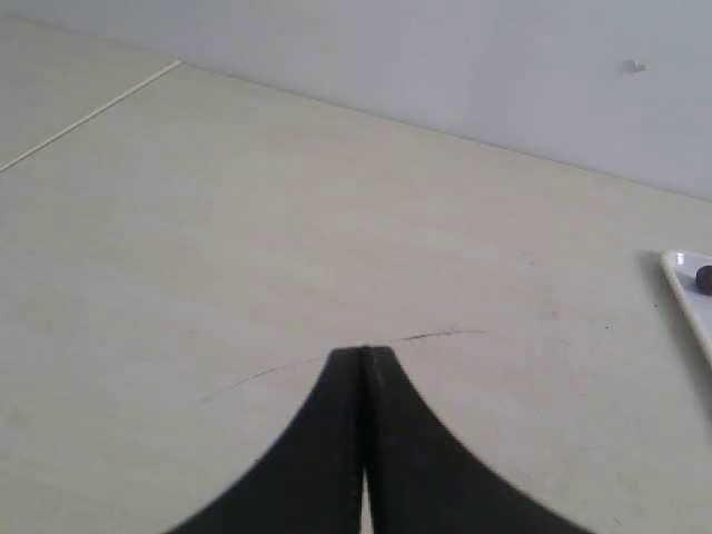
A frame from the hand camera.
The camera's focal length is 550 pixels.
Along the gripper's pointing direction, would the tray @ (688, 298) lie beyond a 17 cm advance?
Yes
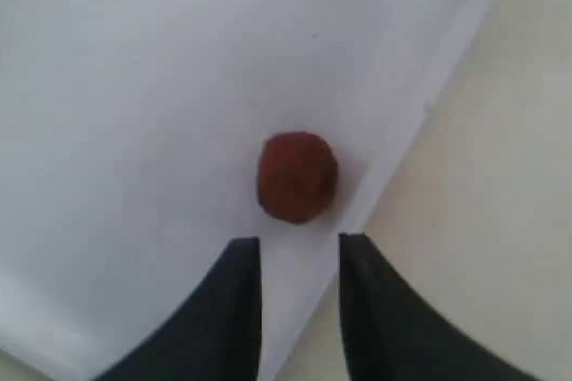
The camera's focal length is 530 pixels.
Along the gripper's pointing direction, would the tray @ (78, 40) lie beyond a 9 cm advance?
No
